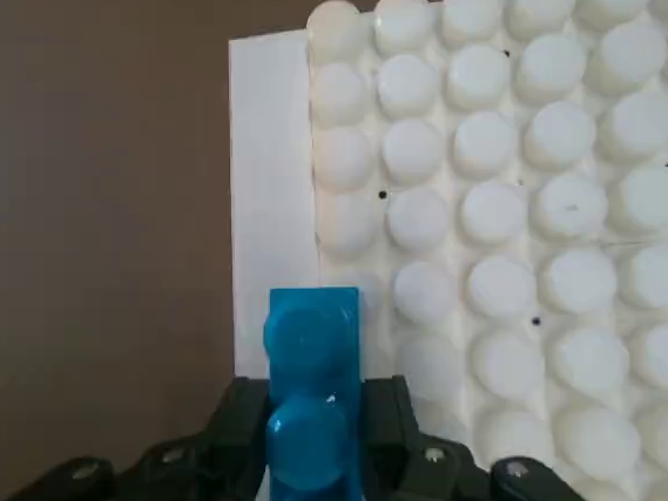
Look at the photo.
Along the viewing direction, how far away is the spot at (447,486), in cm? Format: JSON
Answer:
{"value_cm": 8.7}
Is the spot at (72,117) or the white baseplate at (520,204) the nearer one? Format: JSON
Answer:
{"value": "white baseplate at (520,204)"}
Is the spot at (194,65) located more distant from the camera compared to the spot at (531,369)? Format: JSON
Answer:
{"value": true}
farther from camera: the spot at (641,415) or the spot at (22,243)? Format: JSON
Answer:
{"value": "spot at (22,243)"}
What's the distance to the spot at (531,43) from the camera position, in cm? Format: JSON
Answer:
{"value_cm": 19.4}
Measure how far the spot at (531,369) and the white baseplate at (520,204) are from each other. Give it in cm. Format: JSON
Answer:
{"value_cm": 6.7}
